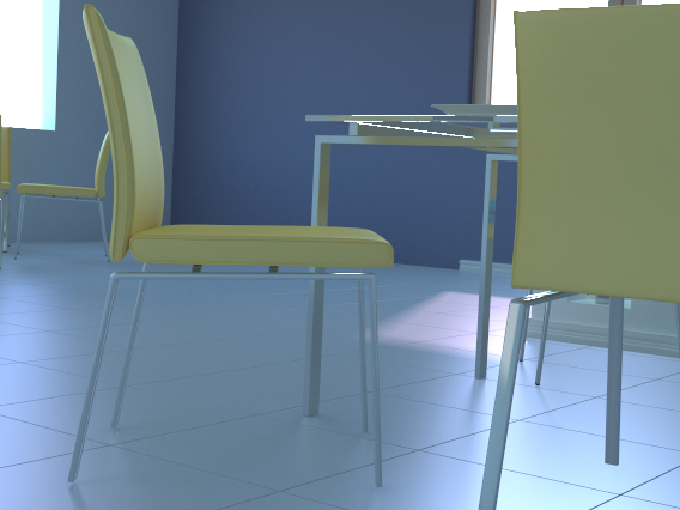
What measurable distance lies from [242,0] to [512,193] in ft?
8.24

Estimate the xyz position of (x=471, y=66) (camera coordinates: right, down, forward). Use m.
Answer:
(0.76, -1.10, 6.15)

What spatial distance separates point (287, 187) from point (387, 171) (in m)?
0.82

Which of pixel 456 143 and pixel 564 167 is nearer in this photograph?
pixel 564 167

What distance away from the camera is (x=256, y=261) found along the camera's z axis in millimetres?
1589

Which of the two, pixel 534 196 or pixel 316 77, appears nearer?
pixel 534 196

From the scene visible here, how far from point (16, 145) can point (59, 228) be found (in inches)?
23.9

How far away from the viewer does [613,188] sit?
4.36 feet

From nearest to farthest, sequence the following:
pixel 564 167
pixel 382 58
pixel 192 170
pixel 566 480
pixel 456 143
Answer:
pixel 564 167 < pixel 566 480 < pixel 456 143 < pixel 382 58 < pixel 192 170

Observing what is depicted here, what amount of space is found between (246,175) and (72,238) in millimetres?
1197

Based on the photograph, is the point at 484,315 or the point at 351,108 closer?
the point at 484,315

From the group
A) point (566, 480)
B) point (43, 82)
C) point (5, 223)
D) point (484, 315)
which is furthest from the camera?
point (43, 82)

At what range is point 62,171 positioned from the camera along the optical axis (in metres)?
7.06

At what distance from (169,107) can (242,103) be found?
2.21 feet

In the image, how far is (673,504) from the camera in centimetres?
158

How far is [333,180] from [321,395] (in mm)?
4531

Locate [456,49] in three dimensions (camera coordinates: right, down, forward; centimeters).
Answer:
(68, -120, 617)

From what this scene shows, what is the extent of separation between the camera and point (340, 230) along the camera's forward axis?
186 cm

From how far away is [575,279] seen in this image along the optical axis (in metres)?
1.37

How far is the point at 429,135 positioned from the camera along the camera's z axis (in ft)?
7.21

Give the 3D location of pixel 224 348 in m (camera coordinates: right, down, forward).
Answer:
(-0.31, 0.25, 2.93)

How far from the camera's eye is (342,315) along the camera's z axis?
378 centimetres

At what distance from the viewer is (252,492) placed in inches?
62.6
